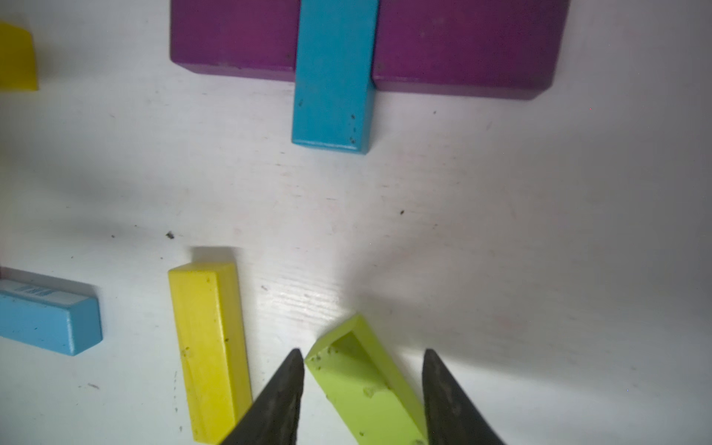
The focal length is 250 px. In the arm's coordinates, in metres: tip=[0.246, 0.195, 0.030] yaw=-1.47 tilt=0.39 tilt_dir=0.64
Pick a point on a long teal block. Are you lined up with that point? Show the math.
Long teal block: at (337, 23)
Going straight down, the gripper lands at: (364, 346)
Gap right in the picture ≈ -0.011 m
Gap up in the picture ≈ 0.119 m
Picture right, in the arm's axes = (cos(yaw), sin(yaw)) = (cos(-1.47), sin(-1.47)) = (0.101, -0.995)
Picture up, in the arm's axes = (-sin(yaw), cos(yaw)) = (0.995, 0.101)
Move = gap right × picture right + gap up × picture up = -0.011 × (0.101, -0.995) + 0.119 × (0.995, 0.101) = (0.117, 0.023) m
New position = tip + move = (0.246, 0.195) + (0.117, 0.023) = (0.363, 0.218) m
Length of the move = √(0.117² + 0.023²) = 0.119 m
Lined up (within 0.02 m)? 0.119 ≥ 0.02, so no
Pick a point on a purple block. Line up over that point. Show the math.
Purple block: at (231, 38)
Going straight down, the gripper lands at: (364, 346)
Gap right in the picture ≈ -0.057 m
Gap up in the picture ≈ 0.118 m
Picture right, in the arm's axes = (cos(yaw), sin(yaw)) = (cos(-1.47), sin(-1.47)) = (0.101, -0.995)
Picture up, in the arm's axes = (-sin(yaw), cos(yaw)) = (0.995, 0.101)
Move = gap right × picture right + gap up × picture up = -0.057 × (0.101, -0.995) + 0.118 × (0.995, 0.101) = (0.112, 0.069) m
New position = tip + move = (0.246, 0.195) + (0.112, 0.069) = (0.358, 0.264) m
Length of the move = √(0.112² + 0.069²) = 0.132 m
Lined up already (within 0.02 m)? 0.132 ≥ 0.02, so no
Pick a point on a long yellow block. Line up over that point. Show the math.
Long yellow block: at (204, 283)
Going straight down, the gripper lands at: (364, 346)
Gap right in the picture ≈ -0.078 m
Gap up in the picture ≈ 0.019 m
Picture right, in the arm's axes = (cos(yaw), sin(yaw)) = (cos(-1.47), sin(-1.47)) = (0.101, -0.995)
Picture up, in the arm's axes = (-sin(yaw), cos(yaw)) = (0.995, 0.101)
Move = gap right × picture right + gap up × picture up = -0.078 × (0.101, -0.995) + 0.019 × (0.995, 0.101) = (0.011, 0.080) m
New position = tip + move = (0.246, 0.195) + (0.011, 0.080) = (0.257, 0.275) m
Length of the move = √(0.011² + 0.080²) = 0.081 m
Lined up already (within 0.02 m)? 0.081 ≥ 0.02, so no
